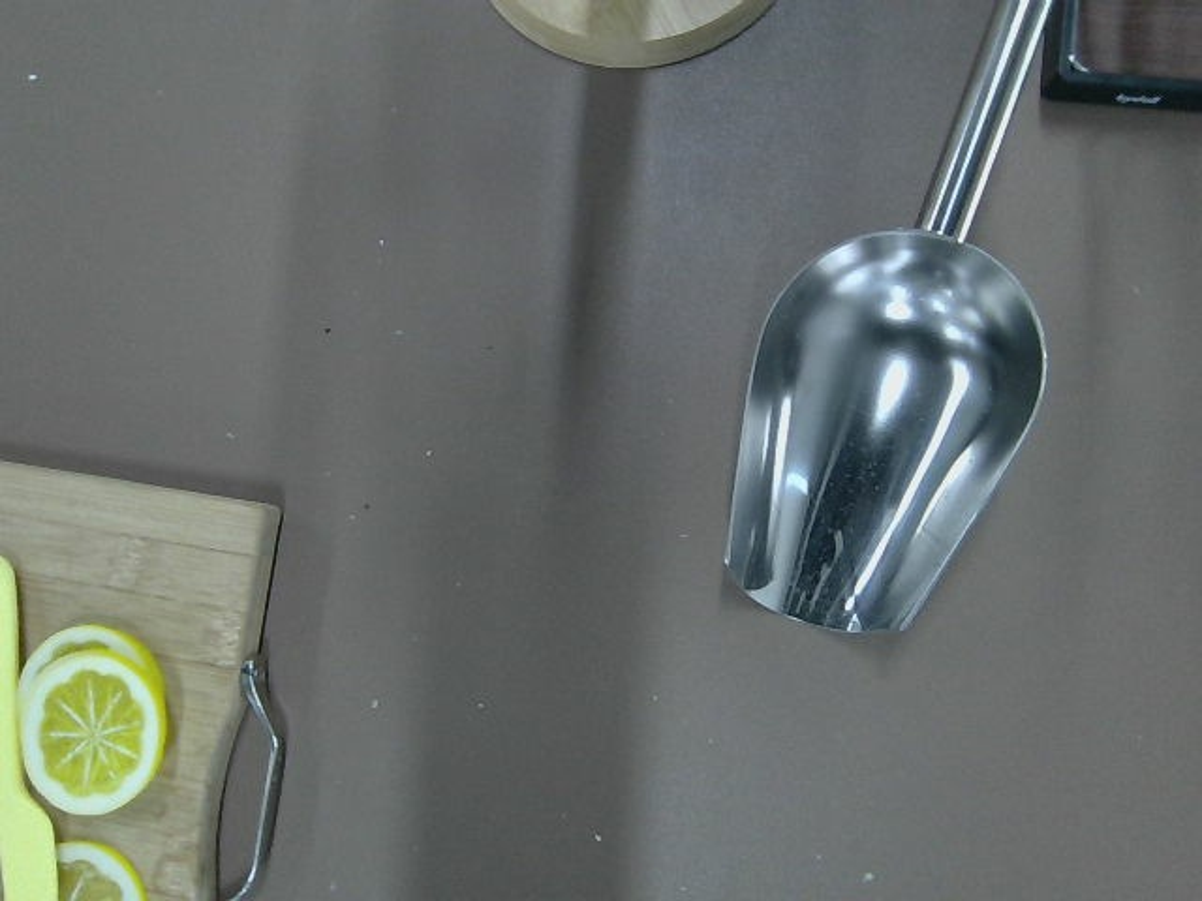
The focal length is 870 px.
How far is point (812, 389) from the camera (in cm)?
31.3
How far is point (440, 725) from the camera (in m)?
0.348
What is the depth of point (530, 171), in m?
0.363
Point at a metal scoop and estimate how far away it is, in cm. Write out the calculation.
Position in the image: (894, 389)
Endpoints: (822, 257), (1043, 377)
Size in pixels = √((1043 - 822)² + (377 - 257)²) = 251 px
True size ≈ 8.5 cm
Distance from the camera = focal length · true size / size in pixels = 870 · 8.5 / 251 = 29.5 cm
